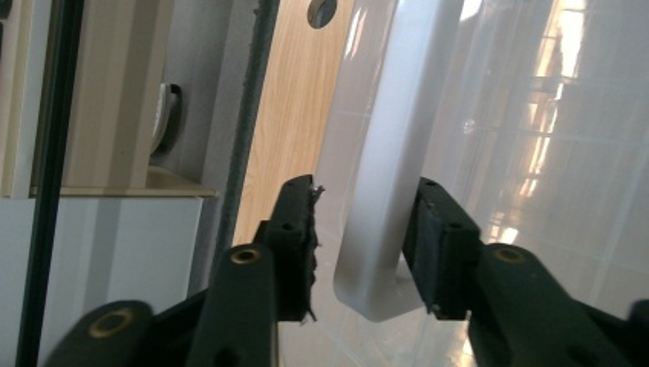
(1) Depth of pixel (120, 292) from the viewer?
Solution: Approximately 136 cm
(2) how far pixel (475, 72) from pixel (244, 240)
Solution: Approximately 38 cm
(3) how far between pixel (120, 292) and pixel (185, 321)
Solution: Approximately 159 cm
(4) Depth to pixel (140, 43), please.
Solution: Approximately 124 cm
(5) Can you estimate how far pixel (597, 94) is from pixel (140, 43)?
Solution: Approximately 142 cm
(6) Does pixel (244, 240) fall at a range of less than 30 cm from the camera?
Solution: No
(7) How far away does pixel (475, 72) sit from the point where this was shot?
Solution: Approximately 31 cm
